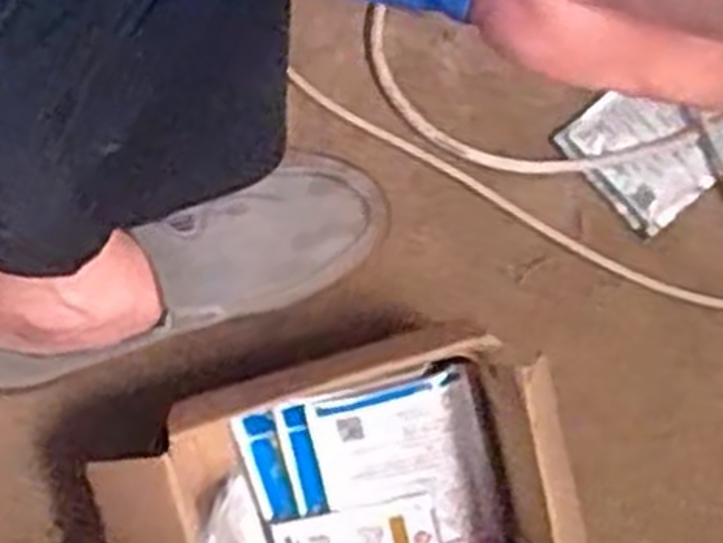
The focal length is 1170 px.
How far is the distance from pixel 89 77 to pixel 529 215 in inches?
16.49

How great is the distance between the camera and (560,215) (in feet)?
2.48

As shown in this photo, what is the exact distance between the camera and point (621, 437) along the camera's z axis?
74.8 centimetres

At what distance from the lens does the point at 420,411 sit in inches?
26.92

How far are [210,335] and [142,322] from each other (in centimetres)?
7.6

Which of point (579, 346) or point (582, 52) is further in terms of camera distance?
point (579, 346)

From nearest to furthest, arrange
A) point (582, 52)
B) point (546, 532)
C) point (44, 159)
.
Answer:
point (582, 52), point (44, 159), point (546, 532)

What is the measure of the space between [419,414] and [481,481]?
0.06 meters

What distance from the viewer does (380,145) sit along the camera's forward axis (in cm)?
76.8

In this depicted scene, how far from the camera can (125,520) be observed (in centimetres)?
62.9

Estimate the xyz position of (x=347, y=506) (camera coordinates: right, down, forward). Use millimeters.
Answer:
(-9, 137, 692)

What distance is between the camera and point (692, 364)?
0.75 metres

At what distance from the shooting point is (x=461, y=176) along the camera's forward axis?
0.76 metres

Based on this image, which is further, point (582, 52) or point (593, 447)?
point (593, 447)

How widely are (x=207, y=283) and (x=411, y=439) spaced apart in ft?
0.49

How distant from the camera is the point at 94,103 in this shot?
0.41 metres

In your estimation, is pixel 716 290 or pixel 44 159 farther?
pixel 716 290

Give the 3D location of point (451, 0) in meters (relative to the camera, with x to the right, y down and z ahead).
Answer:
(0.017, -0.050, 0.215)

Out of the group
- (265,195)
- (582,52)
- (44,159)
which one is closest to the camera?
(582,52)

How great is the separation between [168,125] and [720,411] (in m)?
0.44

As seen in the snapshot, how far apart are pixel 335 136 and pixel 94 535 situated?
0.30 metres

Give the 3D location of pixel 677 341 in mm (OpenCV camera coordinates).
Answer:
(197, 43, 750)

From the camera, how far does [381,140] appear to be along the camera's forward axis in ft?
2.52
